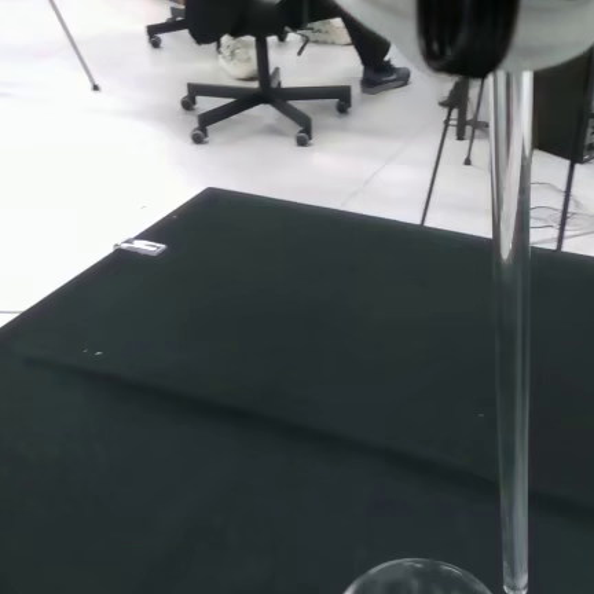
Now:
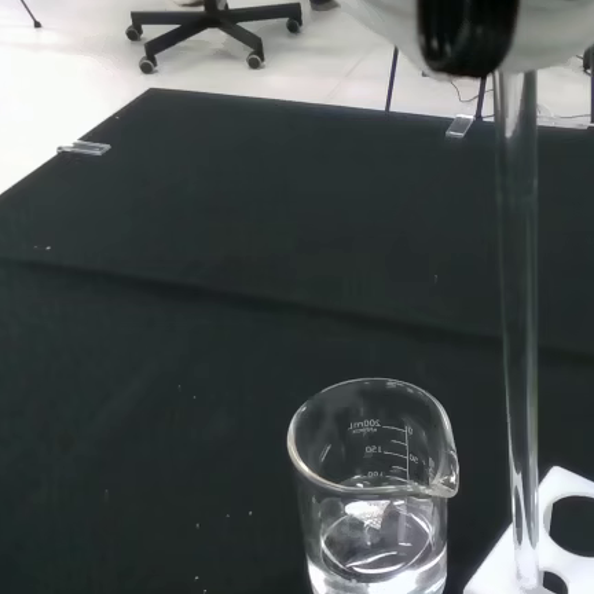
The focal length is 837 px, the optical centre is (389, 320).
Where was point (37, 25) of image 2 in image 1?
[96, 88]
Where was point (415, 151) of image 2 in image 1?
[465, 275]
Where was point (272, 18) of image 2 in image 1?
[323, 98]
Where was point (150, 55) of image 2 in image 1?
[202, 127]
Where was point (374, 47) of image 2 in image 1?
[418, 133]
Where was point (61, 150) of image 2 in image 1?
[117, 247]
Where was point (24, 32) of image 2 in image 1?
[82, 94]
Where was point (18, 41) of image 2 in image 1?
[77, 104]
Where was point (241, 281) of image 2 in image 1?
[285, 404]
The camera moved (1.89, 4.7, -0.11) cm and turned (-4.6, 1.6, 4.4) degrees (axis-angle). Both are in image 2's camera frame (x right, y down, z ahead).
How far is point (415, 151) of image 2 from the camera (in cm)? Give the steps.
Match in image 1: (465, 275)
Lens distortion: small
With the camera's turn undone = (465, 275) rotated by (4.6, -1.6, -4.4) degrees = (436, 203)
Disparity in y = 203 - 151 = 52 px
Pixels from centre = 203 - 320 = -117 px
Depth = (focal length * move down - pixels from centre * move ahead) / disparity = (837 * 4.7 - (-117) * (-0.11)) / 52 = (3933.9 - 12.87) / 52 = 3921.03 / 52 = 75.4 cm
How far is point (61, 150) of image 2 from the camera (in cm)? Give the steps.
Match in image 1: (117, 247)
Lens distortion: small
With the camera's turn undone = (117, 247) rotated by (4.6, -1.6, -4.4) degrees = (81, 200)
Disparity in y = 200 - 150 = 50 px
Pixels from centre = 200 - 320 = -120 px
Depth = (focal length * move down - pixels from centre * move ahead) / disparity = (837 * 4.7 - (-120) * (-0.11)) / 50 = (3933.9 - 13.2) / 50 = 3920.7 / 50 = 78.4 cm
